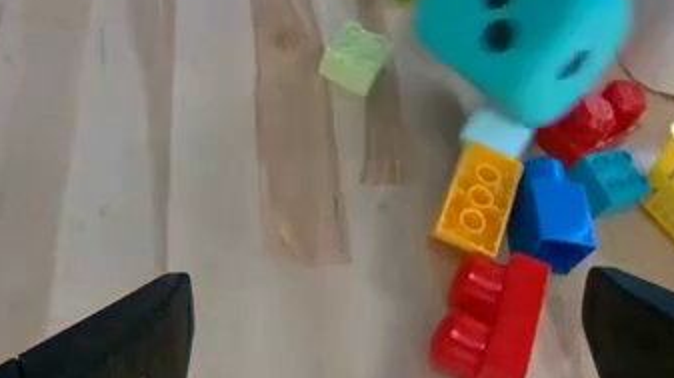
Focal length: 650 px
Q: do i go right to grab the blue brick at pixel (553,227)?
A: yes
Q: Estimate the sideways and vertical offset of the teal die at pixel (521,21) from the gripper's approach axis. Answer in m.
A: Aligning the claw with the teal die at pixel (521,21) in the tool frame takes 0.072 meters right and 0.027 meters up.
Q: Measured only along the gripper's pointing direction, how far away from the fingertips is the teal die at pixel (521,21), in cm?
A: The teal die at pixel (521,21) is 22.1 centimeters ahead.
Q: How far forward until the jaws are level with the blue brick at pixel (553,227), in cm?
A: That'd be 19.8 centimeters.
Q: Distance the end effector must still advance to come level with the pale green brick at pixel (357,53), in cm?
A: Still 28.0 centimeters.
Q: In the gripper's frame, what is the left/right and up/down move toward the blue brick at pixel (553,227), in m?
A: The in-plane displacement from the gripper axis to the blue brick at pixel (553,227) amounts to 0.091 meters right and 0.069 meters down.
